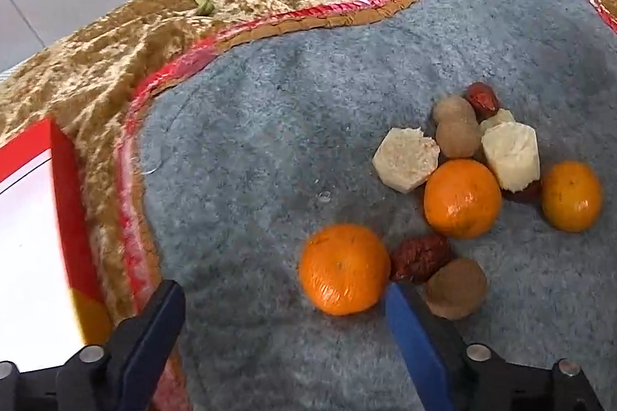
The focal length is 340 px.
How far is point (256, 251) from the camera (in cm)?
14.9
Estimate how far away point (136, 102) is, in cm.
18.4
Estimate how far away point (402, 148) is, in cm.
14.5
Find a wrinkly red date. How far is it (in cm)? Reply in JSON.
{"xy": [416, 259], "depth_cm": 13.1}
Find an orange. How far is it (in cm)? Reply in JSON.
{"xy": [345, 264], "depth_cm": 12.2}
